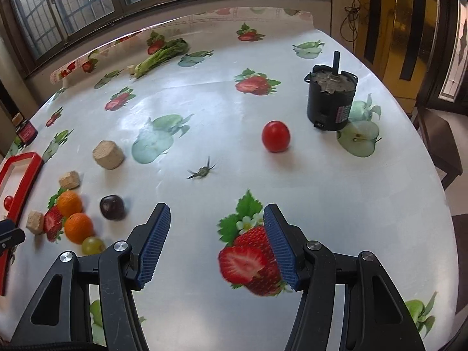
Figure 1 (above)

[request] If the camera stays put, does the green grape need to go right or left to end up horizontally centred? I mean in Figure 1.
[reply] right
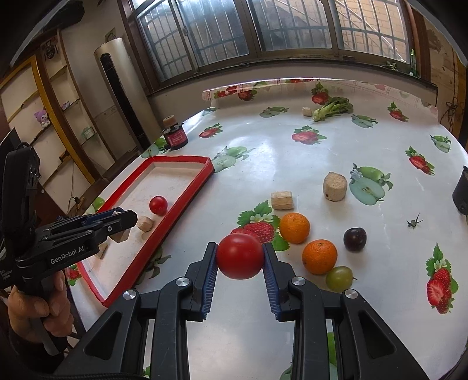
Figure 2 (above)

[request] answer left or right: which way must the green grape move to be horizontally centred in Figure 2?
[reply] left
